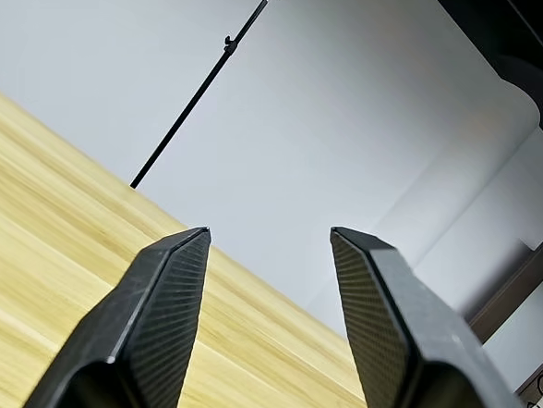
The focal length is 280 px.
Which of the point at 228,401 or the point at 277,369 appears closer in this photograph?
the point at 228,401

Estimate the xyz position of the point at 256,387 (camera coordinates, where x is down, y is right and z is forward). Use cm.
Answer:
(27.4, -2.3, 40.8)

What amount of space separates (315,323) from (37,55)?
5.847 ft

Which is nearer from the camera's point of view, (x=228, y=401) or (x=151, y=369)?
(x=151, y=369)

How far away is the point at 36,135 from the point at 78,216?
30.9 cm

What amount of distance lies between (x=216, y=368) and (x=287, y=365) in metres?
0.182

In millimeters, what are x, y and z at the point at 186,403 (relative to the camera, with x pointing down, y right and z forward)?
(227, -97, 310)

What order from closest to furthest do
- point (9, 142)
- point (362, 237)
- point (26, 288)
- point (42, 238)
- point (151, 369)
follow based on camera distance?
point (151, 369)
point (362, 237)
point (26, 288)
point (42, 238)
point (9, 142)

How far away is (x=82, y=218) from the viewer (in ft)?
1.606

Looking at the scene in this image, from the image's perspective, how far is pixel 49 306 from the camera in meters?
0.305

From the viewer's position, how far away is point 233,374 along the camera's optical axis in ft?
1.310

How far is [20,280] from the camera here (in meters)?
0.308

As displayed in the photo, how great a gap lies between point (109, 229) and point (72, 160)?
0.272m

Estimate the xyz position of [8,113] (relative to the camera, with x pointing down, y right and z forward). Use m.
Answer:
(-0.206, -0.597, 0.648)

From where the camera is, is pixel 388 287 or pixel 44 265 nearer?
pixel 388 287

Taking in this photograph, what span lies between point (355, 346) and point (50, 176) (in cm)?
64.5

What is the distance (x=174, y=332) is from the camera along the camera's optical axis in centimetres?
7.1

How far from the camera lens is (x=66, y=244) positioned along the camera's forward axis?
1.336ft

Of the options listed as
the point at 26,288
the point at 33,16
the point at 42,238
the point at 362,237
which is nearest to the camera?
the point at 362,237

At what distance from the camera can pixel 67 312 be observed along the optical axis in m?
0.313

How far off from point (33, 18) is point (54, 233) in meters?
1.604

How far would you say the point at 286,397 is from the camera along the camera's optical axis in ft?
1.426

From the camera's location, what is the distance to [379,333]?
6.3 cm
